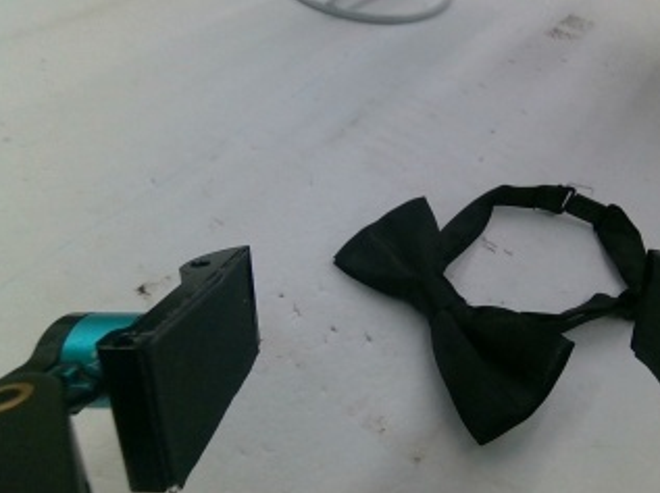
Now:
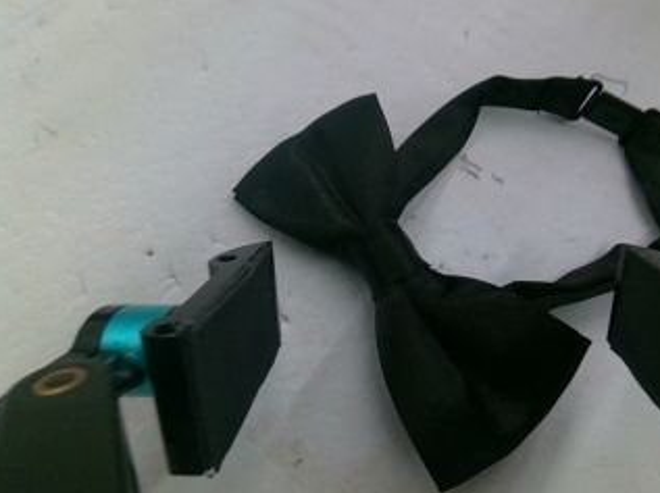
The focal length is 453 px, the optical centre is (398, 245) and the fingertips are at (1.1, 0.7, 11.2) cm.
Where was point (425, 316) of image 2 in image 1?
[464, 329]
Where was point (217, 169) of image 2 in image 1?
[321, 245]
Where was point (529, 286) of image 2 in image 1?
[538, 315]
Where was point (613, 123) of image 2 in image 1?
[587, 215]
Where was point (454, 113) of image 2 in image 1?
[476, 209]
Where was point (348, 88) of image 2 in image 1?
[403, 195]
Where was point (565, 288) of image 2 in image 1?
[563, 317]
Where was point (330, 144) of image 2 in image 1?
[396, 227]
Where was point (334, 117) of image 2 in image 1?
[398, 211]
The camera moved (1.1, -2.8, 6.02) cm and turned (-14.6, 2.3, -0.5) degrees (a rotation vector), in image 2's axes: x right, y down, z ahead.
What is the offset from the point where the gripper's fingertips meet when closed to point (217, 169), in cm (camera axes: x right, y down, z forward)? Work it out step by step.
Same point in image 1: (321, 245)
Lens distortion: small
Corrected for the turn = (321, 245) rotated by (14.6, -2.3, 0.5) degrees = (300, 126)
Parallax in x = 300 - 217 = 83 px
Pixels from centre = 300 - 398 = -98 px
Depth = (focal length × move right - pixels from centre × move ahead) / parallax = (453 × 1.1 - (-98) × 6.02) / 83 = (498.3 - (-589.96)) / 83 = 1088.26 / 83 = 13.1 cm
Right of the camera = (x - centre x) × depth / focal length = (217 - 398) × 13.1 / 453 = -5.2 cm
Down from the camera = (y - centre y) × depth / focal length = (169 - 245) × 13.1 / 453 = -2.2 cm
From the fingertips = (right, down, depth) - fingertips = (-5.2, -2.2, 13.1) - (1.1, 0.7, 11.2) = (-6.3, -2.9, 1.9) cm
Would the fingertips close on that exact spot? no
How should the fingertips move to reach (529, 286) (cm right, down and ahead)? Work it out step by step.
Same point in image 1: (538, 315)
Lens distortion: small
Corrected for the turn = (538, 315) rotated by (14.6, -2.3, 0.5) degrees = (517, 200)
Parallax in y = 200 - 286 = -86 px
Pixels from centre = 200 - 245 = -45 px
Depth = (focal length × move down - pixels from centre × move ahead) / parallax = (453 × (-2.8) - (-45) × 6.02) / (-86) = (-1268.4 - (-270.9)) / (-86) = -997.5 / (-86) = 11.6 cm
Right of the camera = (x - centre x) × depth / focal length = (529 - 398) × 11.6 / 453 = 3.4 cm
Down from the camera = (y - centre y) × depth / focal length = (286 - 245) × 11.6 / 453 = 1.0 cm
From the fingertips = (right, down, depth) - fingertips = (3.4, 1.0, 11.6) - (1.1, 0.7, 11.2) = (2.3, 0.3, 0.4) cm
Would the fingertips close on that exact spot? maybe
